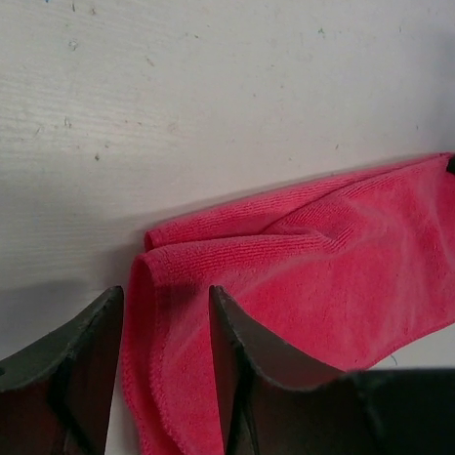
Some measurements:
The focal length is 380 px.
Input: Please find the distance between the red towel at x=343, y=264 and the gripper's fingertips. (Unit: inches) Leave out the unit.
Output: 5.5
